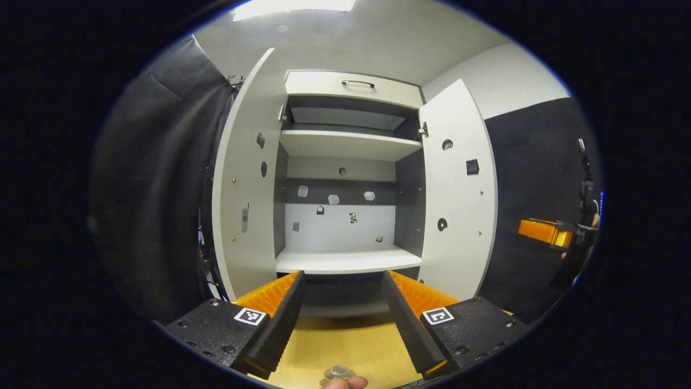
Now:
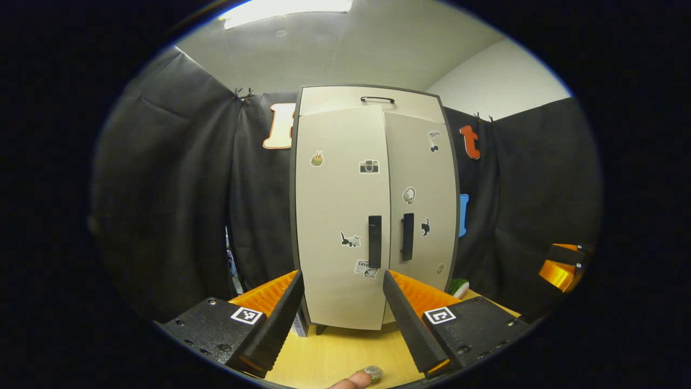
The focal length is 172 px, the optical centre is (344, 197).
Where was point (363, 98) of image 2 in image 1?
[344, 81]
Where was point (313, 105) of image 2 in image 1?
[296, 87]
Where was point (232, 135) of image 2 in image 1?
[219, 117]
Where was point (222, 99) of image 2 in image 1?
[215, 82]
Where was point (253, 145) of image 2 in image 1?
hidden
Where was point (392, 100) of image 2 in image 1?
[372, 85]
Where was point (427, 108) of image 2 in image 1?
[407, 95]
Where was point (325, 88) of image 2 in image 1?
[310, 73]
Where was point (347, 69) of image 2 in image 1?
[340, 67]
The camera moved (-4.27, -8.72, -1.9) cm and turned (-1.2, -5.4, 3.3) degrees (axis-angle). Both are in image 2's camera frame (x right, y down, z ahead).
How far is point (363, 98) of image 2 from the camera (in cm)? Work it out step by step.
Match in image 1: (344, 81)
Lens distortion: too large to triangulate
Estimated depth ≈ 46.4 cm
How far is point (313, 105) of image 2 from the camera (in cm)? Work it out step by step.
Match in image 1: (296, 87)
Lens distortion: too large to triangulate
Estimated depth ≈ 46.2 cm
